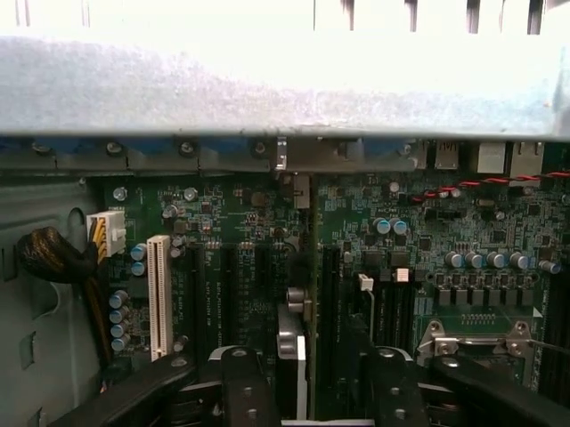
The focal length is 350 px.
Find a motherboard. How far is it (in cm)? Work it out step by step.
Location: (442, 253)
Edges: (109, 301), (560, 265)
Apparent span = √((560 - 109)² + (301 - 265)²) = 452 px
Real span ≈ 27.2 cm
Depth = focal length × real span / apparent span = 350 × 27.2 / 452 = 21.1 cm
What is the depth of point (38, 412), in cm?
16.4
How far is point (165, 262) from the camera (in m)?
0.202
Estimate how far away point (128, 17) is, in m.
0.212
